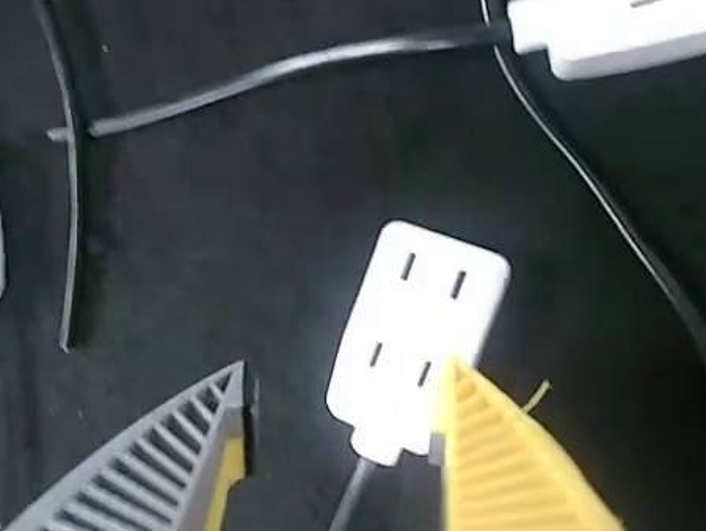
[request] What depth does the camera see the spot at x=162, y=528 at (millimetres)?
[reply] 87 mm
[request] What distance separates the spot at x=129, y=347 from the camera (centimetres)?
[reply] 19.7 cm
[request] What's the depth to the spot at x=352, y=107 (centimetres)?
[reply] 18.5 cm
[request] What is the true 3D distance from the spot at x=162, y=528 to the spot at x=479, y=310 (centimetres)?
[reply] 8.9 cm
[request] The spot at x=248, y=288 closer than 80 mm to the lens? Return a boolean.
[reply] false
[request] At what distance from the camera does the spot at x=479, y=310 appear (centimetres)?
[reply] 15.6 cm
